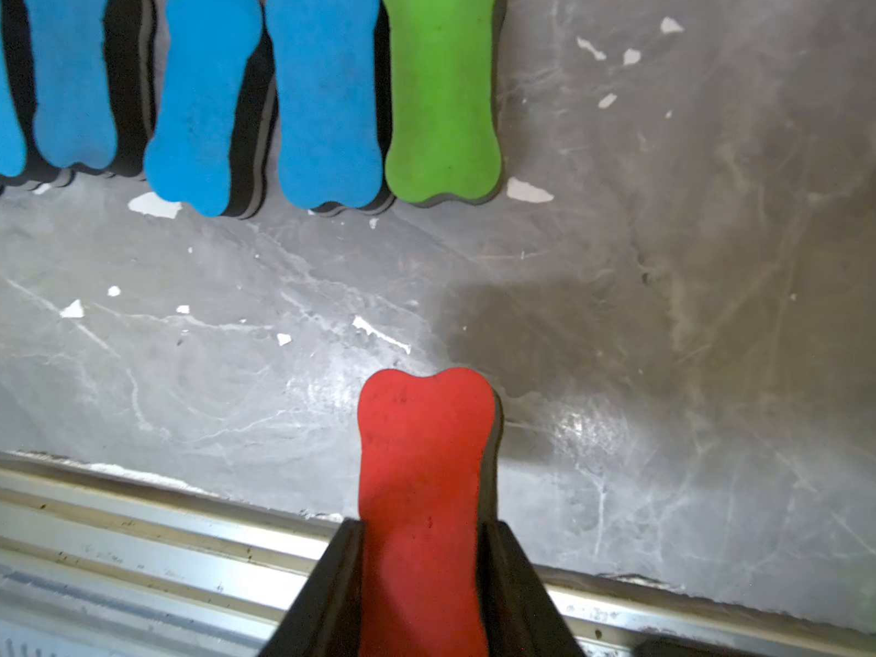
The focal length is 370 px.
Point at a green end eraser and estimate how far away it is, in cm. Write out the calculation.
Pixel: (440, 101)
Edge pixels: (392, 101), (493, 100)
Size in pixels = √((493 - 392)² + (101 - 100)²) = 101 px
Real size ≈ 3.1 cm
Distance from the camera = focal length × real size / size in pixels = 370 × 3.1 / 101 = 11.4 cm
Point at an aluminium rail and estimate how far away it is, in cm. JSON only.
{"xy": [107, 510], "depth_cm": 19.5}
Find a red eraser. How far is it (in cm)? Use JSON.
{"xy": [424, 449], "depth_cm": 9.3}
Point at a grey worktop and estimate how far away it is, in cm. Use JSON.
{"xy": [677, 255], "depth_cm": 12.7}
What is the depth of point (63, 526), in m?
0.20
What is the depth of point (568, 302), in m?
0.14
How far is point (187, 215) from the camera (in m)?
0.16
